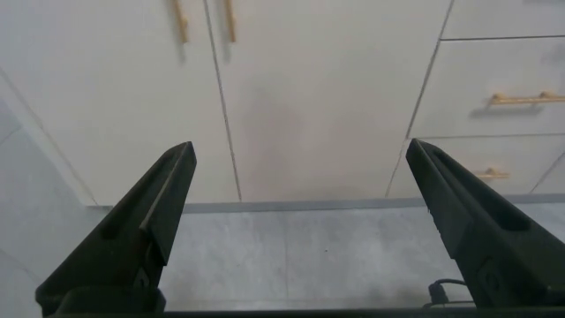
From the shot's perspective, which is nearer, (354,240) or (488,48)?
(488,48)

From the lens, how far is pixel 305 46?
50.6 cm

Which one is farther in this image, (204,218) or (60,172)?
(204,218)

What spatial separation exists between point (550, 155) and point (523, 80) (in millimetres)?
283

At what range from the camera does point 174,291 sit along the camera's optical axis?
71.3cm

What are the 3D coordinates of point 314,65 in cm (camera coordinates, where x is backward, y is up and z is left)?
(-53.2, 17.6, -6.1)

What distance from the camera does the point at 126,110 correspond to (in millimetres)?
584

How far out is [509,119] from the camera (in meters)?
0.631

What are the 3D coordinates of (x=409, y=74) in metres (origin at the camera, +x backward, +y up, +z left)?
(-0.550, 0.166, -0.245)

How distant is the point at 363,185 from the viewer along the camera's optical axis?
2.513ft

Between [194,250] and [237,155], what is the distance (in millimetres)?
317

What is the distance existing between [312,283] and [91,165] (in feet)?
2.004

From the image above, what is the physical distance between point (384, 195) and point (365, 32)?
45.7 centimetres

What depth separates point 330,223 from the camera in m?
0.858

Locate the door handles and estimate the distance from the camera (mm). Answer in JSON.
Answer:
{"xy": [181, 18], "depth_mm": 450}

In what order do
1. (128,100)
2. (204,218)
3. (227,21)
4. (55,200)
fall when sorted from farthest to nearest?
(204,218) → (55,200) → (128,100) → (227,21)

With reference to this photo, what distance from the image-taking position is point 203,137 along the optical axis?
0.635 metres

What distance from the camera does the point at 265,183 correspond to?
0.744 m

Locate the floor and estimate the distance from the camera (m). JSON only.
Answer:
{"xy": [291, 256], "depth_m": 0.778}
